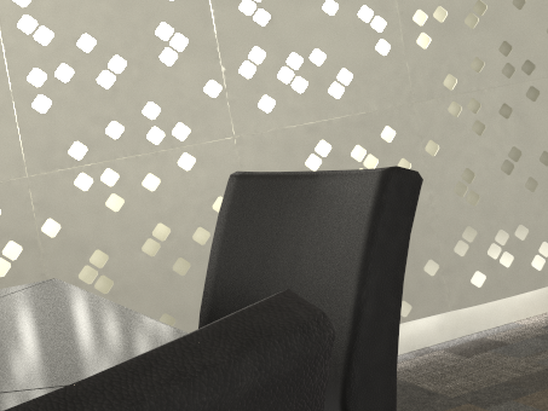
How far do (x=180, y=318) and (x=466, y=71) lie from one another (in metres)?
1.19

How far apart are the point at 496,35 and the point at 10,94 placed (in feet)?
5.06

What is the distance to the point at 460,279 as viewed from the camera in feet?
10.9

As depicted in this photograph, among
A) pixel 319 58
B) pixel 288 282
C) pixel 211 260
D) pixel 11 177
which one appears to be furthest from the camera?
pixel 319 58

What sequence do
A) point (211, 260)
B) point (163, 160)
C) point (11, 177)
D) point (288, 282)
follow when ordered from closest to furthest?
point (288, 282) → point (211, 260) → point (11, 177) → point (163, 160)

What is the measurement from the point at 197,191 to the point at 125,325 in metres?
2.05

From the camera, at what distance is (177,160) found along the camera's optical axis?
300cm

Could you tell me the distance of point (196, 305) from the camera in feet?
9.86

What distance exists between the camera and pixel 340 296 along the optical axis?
100cm

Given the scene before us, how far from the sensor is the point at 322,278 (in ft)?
3.48

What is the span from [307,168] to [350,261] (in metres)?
2.14

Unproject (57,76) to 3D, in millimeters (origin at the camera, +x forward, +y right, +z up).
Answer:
(2919, -594, 354)

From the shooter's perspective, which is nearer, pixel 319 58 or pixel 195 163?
pixel 195 163

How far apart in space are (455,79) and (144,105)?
1046 mm

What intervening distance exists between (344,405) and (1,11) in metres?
2.12

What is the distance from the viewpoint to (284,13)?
310 cm

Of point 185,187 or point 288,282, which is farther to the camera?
point 185,187

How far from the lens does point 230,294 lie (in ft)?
4.13

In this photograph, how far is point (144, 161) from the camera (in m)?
2.97

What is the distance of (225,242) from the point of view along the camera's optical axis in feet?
4.22

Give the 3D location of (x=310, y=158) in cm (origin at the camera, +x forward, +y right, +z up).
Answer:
(322, 11, 14)

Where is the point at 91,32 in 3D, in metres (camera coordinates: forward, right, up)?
(2.88, -0.50, 0.47)

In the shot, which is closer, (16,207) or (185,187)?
(16,207)
